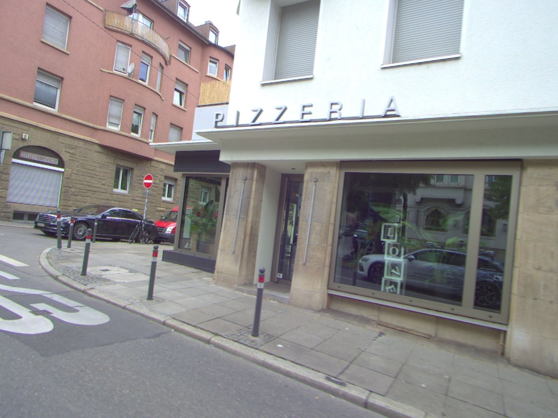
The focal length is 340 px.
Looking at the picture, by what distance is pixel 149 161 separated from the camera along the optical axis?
23.4 meters

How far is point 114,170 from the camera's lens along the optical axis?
21235 mm

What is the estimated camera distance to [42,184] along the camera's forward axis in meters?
17.9

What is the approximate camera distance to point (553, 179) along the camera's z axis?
15.6 feet

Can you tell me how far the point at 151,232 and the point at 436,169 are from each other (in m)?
12.4

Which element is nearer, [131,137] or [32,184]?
[32,184]

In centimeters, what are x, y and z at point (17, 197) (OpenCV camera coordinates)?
(-1306, -54, 1702)

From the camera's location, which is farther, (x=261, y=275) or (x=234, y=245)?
(x=261, y=275)

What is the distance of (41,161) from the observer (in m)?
17.8

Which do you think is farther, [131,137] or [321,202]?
[131,137]

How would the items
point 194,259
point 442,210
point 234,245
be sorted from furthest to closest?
point 442,210
point 194,259
point 234,245

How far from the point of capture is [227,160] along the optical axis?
7392 millimetres

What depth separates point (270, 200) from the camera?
7.74 m

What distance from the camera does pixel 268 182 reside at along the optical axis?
7.64 m

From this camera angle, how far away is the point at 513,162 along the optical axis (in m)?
4.97

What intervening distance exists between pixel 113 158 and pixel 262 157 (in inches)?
682

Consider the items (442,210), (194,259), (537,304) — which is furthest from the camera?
(442,210)

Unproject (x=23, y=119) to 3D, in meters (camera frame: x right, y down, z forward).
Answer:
(-12.62, -4.27, 16.94)

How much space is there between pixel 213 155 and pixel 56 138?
14.1 m

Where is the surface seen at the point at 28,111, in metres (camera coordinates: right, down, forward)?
(-12.51, -4.66, 17.11)

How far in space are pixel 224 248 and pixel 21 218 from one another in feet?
51.2

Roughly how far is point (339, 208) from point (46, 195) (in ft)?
59.1

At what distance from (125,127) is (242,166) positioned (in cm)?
1658
